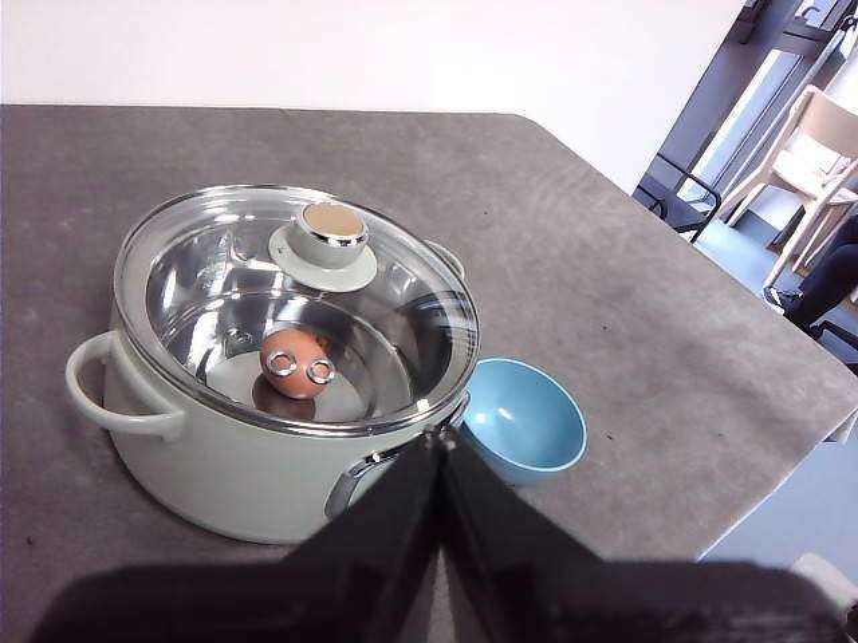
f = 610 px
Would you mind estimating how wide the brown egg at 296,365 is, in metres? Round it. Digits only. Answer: 0.04
